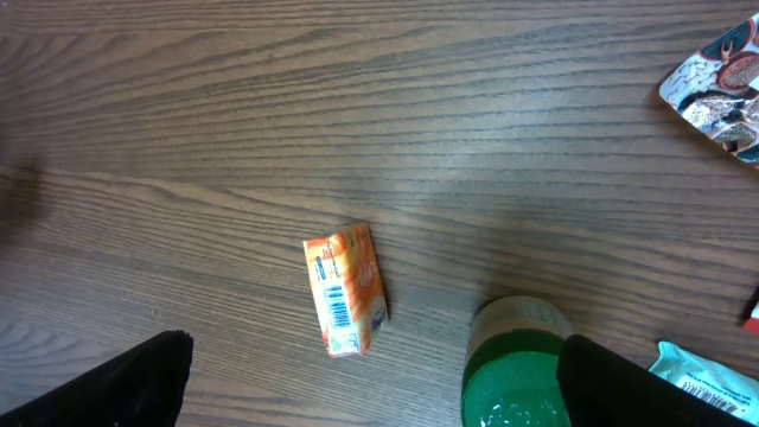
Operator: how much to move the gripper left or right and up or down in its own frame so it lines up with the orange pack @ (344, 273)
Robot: 1.9cm left, then 5.5cm down
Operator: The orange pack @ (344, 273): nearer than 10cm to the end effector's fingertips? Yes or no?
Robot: no
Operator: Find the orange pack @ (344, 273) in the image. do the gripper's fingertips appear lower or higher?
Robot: lower
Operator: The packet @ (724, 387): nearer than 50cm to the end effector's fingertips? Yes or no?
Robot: yes
